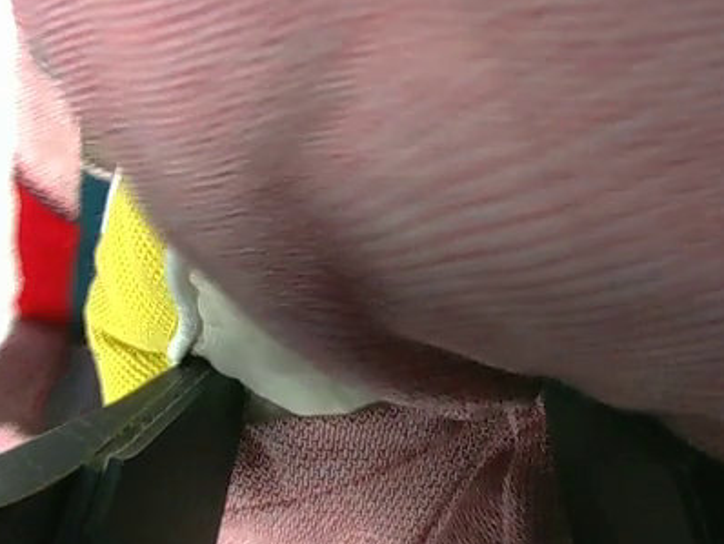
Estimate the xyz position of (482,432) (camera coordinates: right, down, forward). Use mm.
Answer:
(21, 27, 121)

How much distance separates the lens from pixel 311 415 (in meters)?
0.128

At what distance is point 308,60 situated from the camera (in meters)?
0.083

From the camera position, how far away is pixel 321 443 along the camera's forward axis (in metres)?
0.127

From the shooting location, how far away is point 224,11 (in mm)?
83

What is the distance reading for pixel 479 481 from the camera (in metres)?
0.119

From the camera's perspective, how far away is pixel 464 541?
0.117m

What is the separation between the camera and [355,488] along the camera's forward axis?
125 mm

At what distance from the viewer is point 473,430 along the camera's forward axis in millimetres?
121

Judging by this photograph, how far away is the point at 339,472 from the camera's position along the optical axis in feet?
0.413
